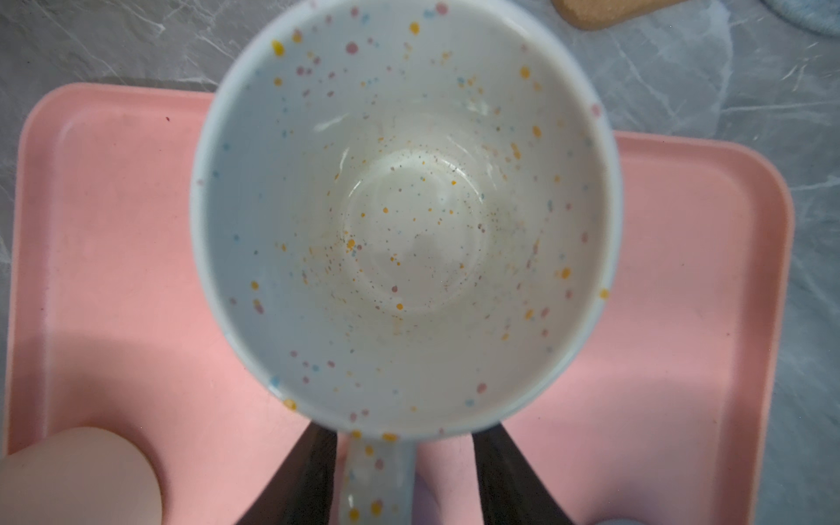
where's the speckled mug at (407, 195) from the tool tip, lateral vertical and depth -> 0.1cm to the right, 4.6cm up, 8.0cm forward.
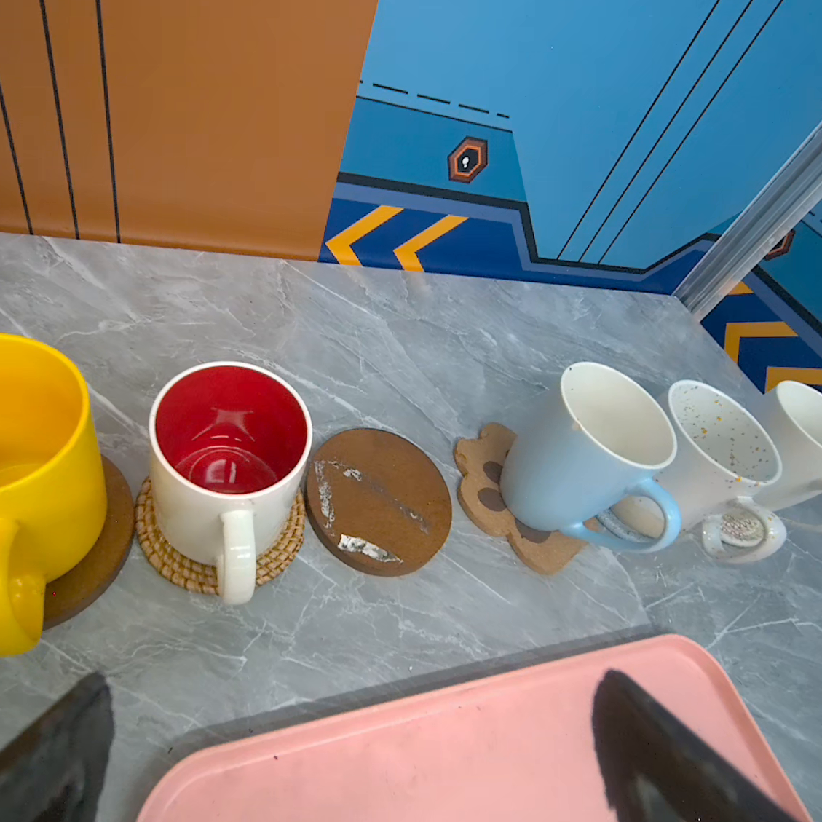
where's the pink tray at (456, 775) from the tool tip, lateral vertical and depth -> 5.8cm to the right, 19.3cm down, 9.7cm forward.
